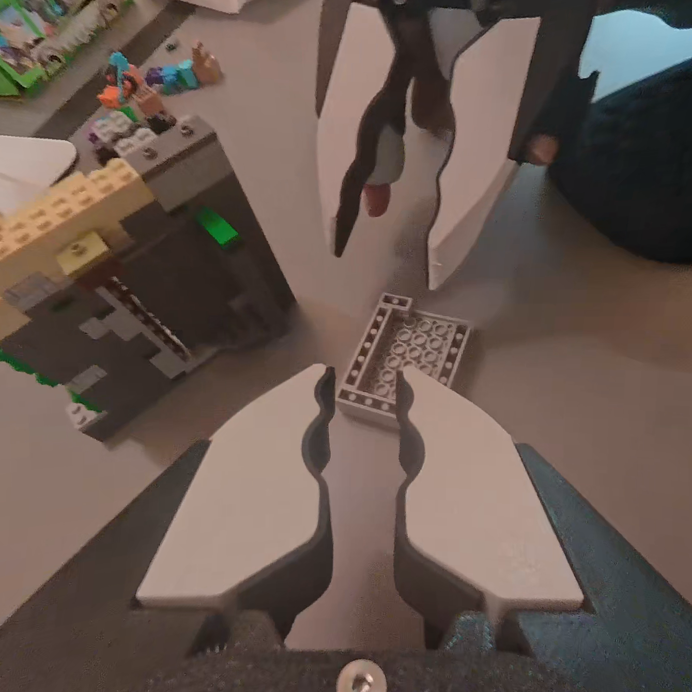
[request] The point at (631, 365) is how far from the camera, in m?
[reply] That's 0.182 m.
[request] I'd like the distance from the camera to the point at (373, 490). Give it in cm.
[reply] I'd say 17.6 cm.
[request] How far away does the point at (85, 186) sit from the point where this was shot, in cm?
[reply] About 16.5 cm.
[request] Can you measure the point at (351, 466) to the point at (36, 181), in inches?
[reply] About 14.1 in, straight-line.
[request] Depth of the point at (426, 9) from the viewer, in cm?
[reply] 17.9 cm, roughly.
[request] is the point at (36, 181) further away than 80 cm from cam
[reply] No.
